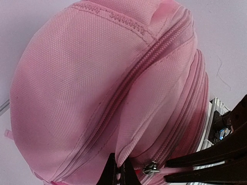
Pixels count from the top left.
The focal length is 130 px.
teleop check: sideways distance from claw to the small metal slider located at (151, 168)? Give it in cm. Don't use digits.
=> Two centimetres to the right.
